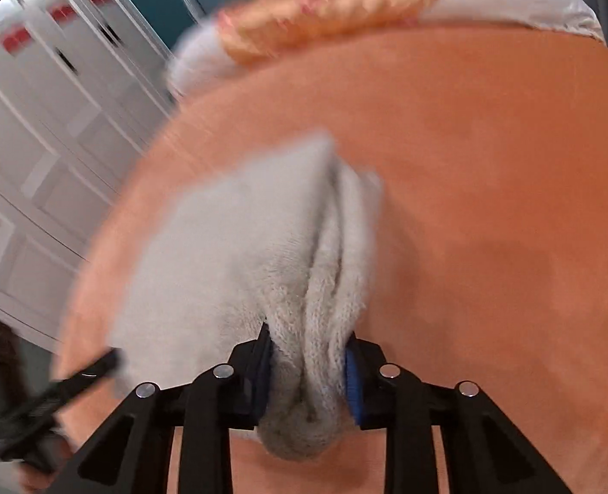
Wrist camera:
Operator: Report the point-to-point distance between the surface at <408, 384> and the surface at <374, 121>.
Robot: Approx. 12.9 in.
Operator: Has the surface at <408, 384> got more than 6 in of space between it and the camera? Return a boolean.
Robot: False
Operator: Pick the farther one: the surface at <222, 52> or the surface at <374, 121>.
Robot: The surface at <222, 52>.
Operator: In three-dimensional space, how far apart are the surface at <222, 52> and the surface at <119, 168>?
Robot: Approx. 35.0 in.
